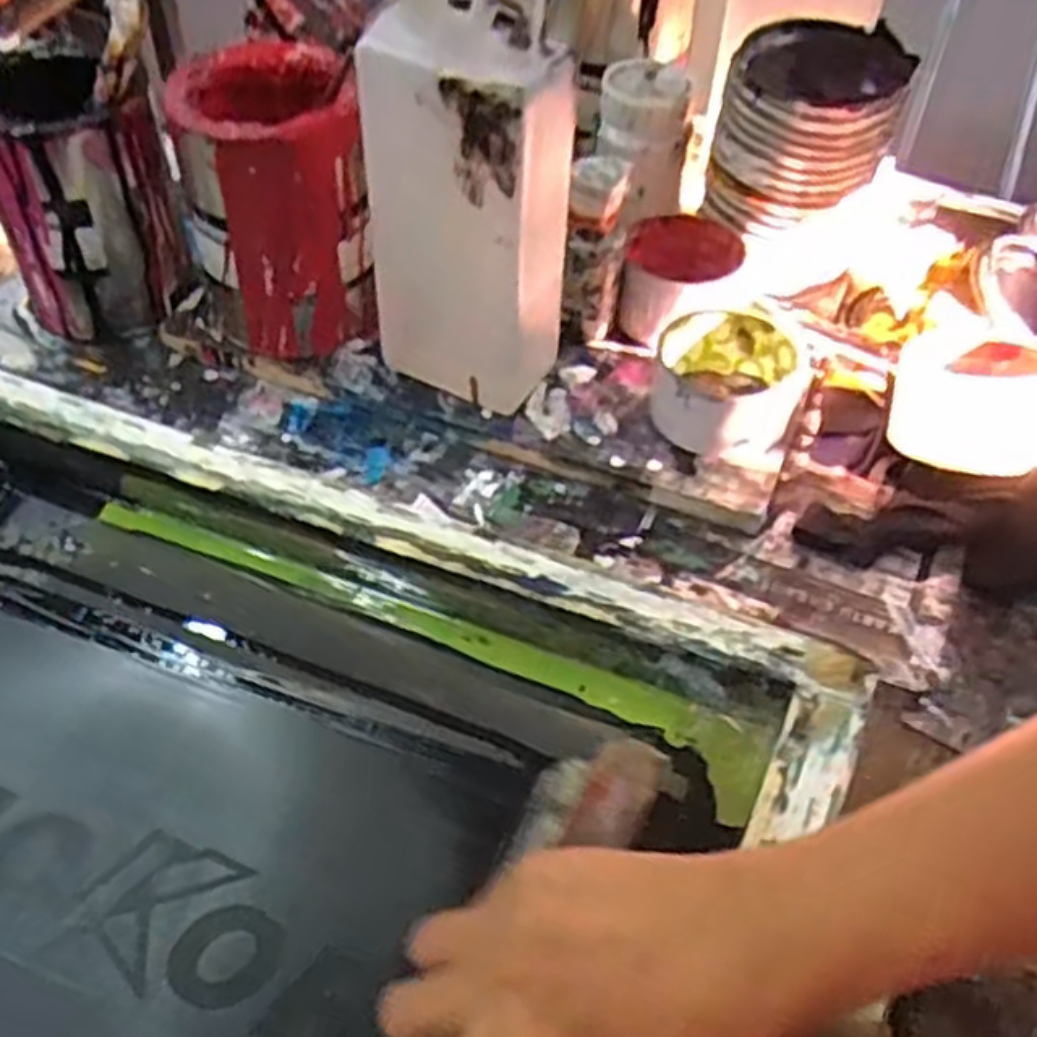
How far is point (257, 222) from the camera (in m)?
0.573
